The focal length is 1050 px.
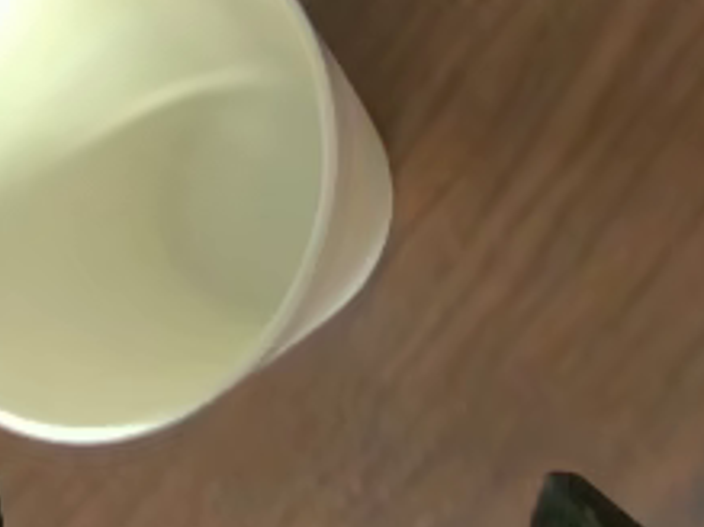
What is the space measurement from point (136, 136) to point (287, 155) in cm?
3.2

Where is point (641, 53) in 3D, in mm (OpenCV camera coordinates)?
(56, -41, 206)

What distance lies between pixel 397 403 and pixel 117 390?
0.075 m

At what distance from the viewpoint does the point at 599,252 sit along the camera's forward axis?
8.16 inches

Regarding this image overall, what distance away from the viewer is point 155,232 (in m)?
0.219

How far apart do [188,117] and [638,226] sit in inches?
3.70

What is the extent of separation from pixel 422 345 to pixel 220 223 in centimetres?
5.0

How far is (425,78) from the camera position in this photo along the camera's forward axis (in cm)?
21.6

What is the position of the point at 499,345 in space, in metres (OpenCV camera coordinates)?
(0.028, 0.016, 0.212)

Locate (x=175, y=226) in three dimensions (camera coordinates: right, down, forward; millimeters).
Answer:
(-38, -8, 222)

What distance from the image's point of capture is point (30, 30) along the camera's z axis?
0.555 feet

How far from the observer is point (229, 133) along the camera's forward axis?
0.730 ft

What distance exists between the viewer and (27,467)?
236 millimetres

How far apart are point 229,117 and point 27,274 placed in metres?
0.064

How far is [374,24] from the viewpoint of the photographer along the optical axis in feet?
0.719

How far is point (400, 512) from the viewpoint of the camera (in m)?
0.216

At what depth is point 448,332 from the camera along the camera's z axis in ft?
0.703

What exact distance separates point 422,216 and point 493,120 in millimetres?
24
